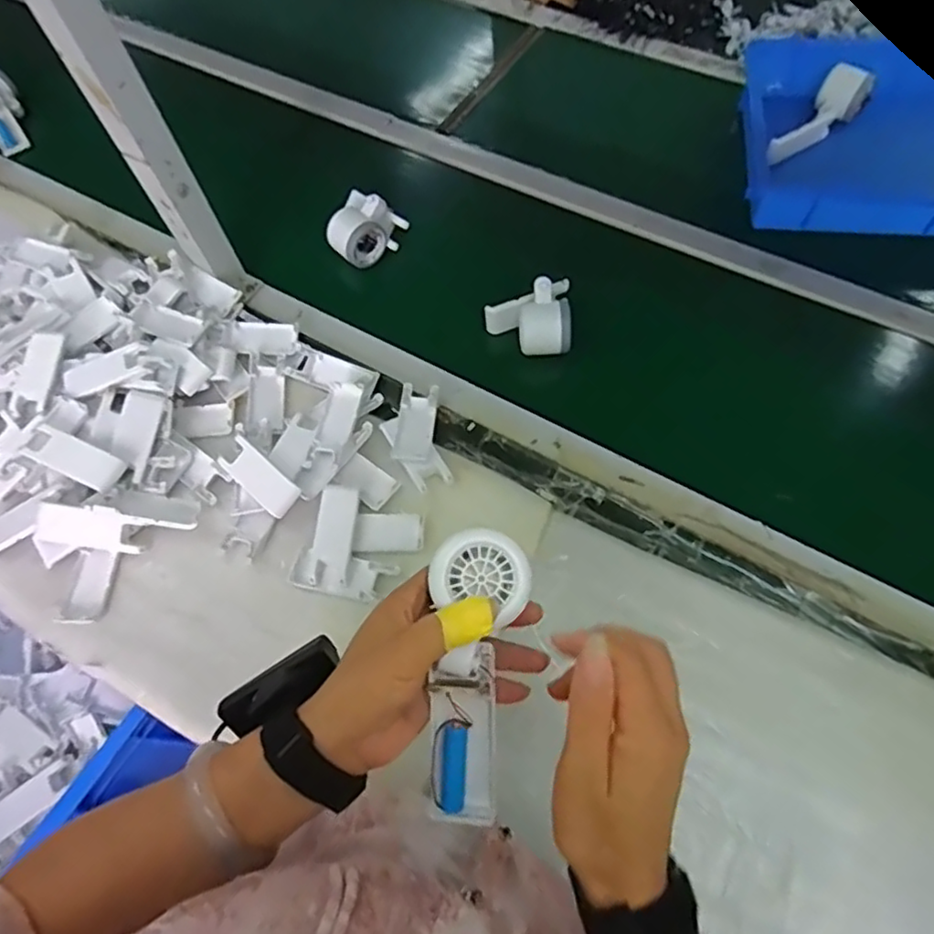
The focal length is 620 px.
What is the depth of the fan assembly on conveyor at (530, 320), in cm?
71.1
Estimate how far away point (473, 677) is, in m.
0.350
